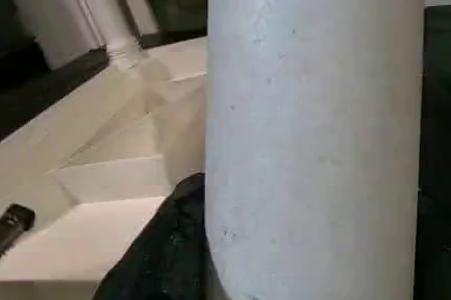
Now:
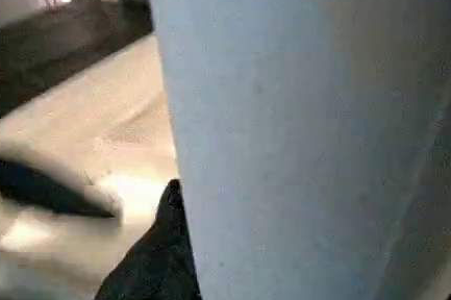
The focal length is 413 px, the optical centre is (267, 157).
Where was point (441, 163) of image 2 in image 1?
moved
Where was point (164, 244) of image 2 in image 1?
on the gripper
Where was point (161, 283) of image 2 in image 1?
on the gripper
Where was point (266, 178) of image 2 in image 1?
moved
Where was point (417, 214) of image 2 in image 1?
moved
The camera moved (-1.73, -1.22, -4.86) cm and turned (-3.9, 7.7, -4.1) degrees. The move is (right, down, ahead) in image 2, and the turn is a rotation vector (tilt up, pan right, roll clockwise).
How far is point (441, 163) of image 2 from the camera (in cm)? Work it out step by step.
Same point in image 1: it moved, so can't triangulate
Estimated depth ≈ 4.6 cm
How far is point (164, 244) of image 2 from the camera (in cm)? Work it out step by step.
Same point in image 1: it moves with the camera, so can't triangulate
Estimated depth ≈ 7.7 cm
